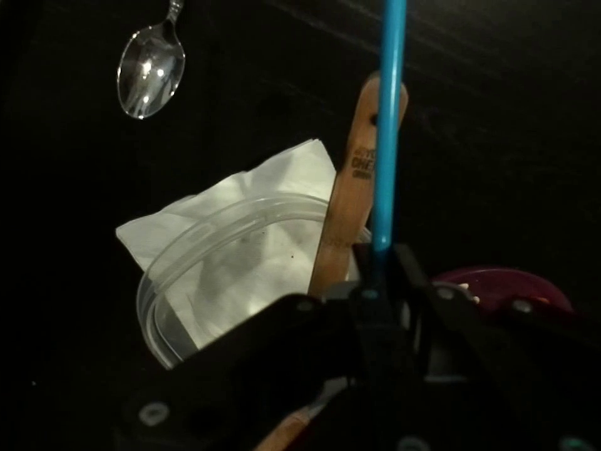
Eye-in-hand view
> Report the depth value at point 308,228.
13.9in, roughly.
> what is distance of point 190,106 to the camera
Its depth is about 11.9in.
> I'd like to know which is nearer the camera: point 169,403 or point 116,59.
Point 169,403 is nearer the lens.
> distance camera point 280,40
Close to 11.2in.
